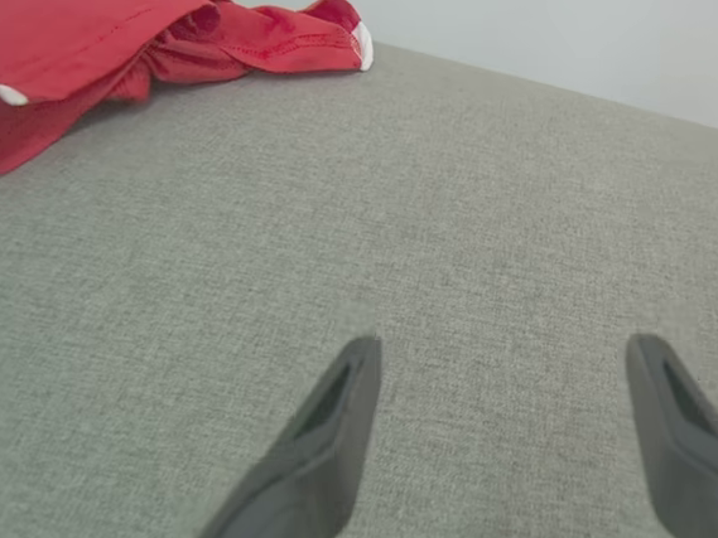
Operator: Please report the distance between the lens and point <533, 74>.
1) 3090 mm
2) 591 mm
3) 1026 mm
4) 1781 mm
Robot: 2
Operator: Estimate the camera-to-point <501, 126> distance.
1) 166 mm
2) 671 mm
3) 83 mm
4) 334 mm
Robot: 4
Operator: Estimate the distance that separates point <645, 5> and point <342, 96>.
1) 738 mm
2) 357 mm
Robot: 2
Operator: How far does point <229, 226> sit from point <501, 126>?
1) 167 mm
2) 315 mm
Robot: 1
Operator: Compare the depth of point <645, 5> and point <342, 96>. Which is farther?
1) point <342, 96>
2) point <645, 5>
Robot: 2
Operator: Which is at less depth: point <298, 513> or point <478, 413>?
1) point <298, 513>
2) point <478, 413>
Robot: 1
